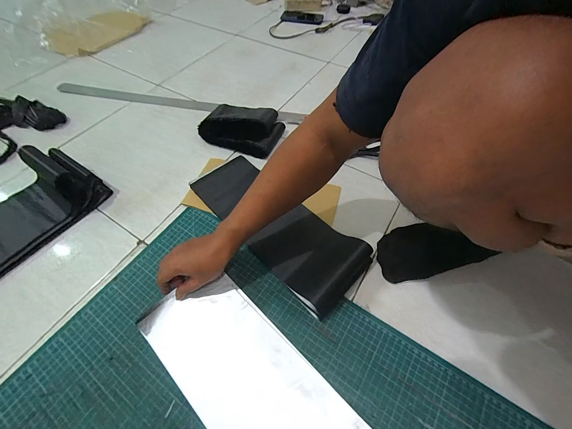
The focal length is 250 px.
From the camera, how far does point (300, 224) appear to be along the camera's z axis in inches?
19.38

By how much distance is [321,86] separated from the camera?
2.537ft

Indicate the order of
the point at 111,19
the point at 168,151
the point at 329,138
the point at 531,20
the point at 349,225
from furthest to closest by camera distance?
the point at 111,19 > the point at 168,151 > the point at 349,225 > the point at 329,138 > the point at 531,20

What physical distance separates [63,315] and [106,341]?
0.315 ft

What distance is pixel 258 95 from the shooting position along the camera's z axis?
738 mm

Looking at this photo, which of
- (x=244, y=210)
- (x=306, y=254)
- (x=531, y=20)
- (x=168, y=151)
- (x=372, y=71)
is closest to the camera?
(x=531, y=20)

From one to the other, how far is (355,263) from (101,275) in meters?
0.459

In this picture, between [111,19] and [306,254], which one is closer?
[306,254]

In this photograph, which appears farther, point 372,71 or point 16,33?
point 16,33

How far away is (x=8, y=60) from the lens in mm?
781

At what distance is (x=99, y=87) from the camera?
0.739 metres

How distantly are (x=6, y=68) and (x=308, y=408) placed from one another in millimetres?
1256

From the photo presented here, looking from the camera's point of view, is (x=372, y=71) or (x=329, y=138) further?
(x=329, y=138)

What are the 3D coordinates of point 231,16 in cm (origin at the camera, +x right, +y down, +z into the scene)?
(-22.1, -81.0, 101.0)

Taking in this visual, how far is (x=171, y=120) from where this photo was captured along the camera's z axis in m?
0.673

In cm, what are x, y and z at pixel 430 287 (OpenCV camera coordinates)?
(24.9, 12.7, 42.7)

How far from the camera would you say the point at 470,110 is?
13.1 centimetres

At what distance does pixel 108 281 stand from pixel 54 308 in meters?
0.087

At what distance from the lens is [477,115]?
0.128 metres

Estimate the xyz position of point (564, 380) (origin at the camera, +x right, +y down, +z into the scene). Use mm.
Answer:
(399, 238, 354)

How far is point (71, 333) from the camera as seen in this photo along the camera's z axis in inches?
15.62

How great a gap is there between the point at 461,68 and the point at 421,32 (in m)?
0.069

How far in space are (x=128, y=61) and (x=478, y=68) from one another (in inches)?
40.03
